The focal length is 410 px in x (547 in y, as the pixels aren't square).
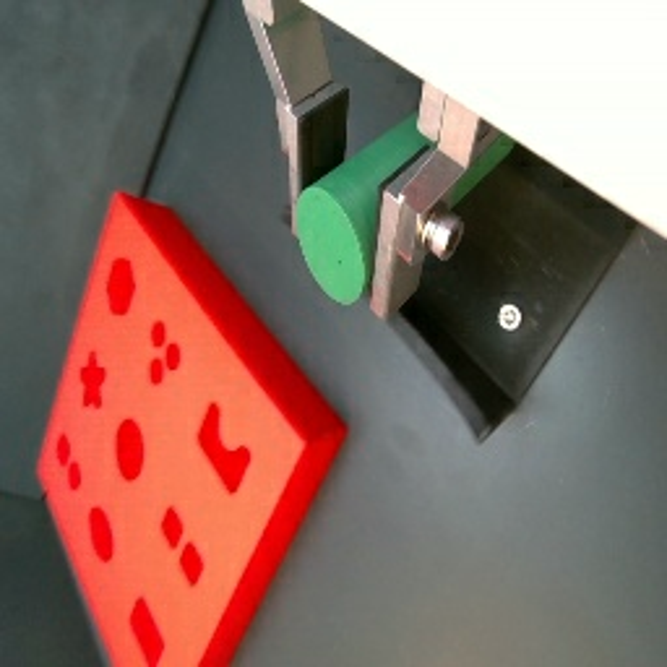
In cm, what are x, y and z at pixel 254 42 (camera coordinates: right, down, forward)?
(-5.5, -17.1, 31.4)

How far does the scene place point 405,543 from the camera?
244 millimetres

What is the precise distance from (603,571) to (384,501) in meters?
0.113

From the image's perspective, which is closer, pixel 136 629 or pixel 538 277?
pixel 538 277

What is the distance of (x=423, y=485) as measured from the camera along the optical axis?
239 millimetres

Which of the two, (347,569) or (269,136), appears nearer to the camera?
(347,569)

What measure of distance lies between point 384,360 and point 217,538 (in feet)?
0.444

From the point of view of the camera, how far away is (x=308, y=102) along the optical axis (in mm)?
139

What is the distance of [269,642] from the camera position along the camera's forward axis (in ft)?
0.982

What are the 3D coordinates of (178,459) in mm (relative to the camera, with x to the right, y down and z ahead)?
(-101, 64, 280)

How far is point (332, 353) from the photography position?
273mm

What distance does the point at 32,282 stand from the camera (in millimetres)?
392

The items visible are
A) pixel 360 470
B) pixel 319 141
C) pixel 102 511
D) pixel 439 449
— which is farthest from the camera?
pixel 102 511

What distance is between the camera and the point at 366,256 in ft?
0.450

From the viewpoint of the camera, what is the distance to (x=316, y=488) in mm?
274

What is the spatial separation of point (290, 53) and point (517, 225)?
0.135 m

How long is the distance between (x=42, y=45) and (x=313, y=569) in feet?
1.220
